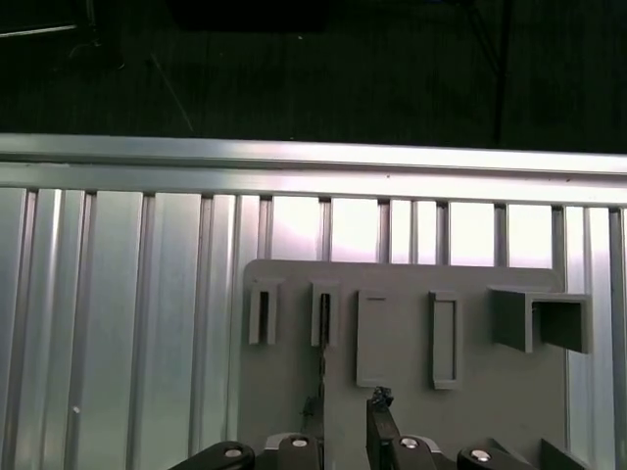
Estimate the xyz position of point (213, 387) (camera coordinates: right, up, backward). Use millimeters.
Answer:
(-65, -96, -251)

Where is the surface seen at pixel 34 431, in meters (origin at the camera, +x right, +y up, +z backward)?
(-0.180, -0.124, -0.248)

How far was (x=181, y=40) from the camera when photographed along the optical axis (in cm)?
108.5

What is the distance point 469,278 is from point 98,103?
115.4cm

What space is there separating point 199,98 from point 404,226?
977 mm

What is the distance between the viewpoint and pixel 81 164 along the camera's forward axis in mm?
262

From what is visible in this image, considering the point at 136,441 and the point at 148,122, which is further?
the point at 148,122

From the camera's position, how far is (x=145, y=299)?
254 millimetres

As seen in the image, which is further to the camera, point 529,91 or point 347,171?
point 529,91

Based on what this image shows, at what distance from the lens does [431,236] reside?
26.1cm

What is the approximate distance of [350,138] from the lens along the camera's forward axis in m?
1.07

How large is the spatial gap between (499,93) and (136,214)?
1033mm

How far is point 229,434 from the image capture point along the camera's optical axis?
0.25 m

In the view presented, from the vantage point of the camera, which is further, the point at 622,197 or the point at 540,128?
the point at 540,128

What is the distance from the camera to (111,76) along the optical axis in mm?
1077

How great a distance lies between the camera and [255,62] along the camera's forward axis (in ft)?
3.56

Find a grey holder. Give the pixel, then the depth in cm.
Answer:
[480, 393], 24.6 cm

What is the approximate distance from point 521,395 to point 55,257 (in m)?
0.32
